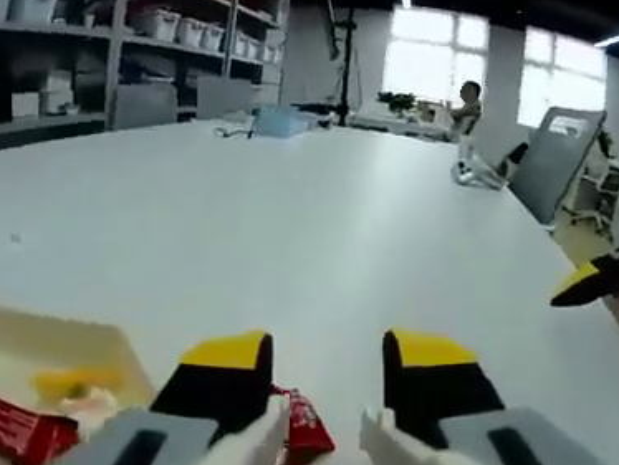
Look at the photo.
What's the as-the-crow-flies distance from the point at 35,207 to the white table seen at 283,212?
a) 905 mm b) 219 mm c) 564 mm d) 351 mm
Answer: d
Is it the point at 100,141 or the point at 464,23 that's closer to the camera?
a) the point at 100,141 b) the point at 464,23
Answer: a
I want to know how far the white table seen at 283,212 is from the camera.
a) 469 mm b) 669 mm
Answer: a
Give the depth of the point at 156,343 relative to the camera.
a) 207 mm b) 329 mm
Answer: a
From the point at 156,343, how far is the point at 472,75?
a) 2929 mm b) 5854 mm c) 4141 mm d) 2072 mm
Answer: b
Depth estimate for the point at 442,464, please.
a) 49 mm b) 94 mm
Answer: a
